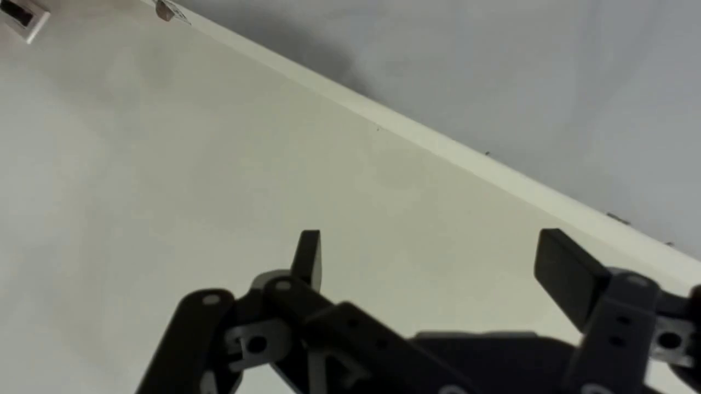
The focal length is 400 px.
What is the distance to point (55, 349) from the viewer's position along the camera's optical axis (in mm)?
514

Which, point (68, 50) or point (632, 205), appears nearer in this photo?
point (632, 205)

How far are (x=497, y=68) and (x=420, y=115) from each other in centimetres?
9.1

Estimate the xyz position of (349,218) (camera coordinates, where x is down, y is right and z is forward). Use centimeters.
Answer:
(2.1, -0.2, 42.8)

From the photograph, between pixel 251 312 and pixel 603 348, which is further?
pixel 251 312

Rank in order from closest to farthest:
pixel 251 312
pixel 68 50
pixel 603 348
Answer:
pixel 603 348
pixel 251 312
pixel 68 50

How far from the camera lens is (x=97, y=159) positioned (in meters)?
0.566

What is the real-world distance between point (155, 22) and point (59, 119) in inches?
8.39

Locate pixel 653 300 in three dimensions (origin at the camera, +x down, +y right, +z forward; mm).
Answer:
(27, 80, 107)

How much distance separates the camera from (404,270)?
0.399m

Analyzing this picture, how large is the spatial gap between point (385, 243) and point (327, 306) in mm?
313

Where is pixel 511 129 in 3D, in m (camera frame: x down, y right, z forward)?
(-0.068, 0.159, 0.400)

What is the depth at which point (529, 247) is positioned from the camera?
0.367 meters

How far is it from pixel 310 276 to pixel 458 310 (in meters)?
0.286

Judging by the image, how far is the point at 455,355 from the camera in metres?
0.089

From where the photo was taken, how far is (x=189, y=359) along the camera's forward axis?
87mm

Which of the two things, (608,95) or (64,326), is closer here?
(608,95)

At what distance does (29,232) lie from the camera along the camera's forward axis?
58.2 centimetres

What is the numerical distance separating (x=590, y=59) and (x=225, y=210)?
417 millimetres

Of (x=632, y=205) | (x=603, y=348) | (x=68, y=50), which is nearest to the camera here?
(x=603, y=348)

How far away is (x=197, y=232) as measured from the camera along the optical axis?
481 millimetres

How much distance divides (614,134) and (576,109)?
4.0cm

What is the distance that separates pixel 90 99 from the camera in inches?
23.70
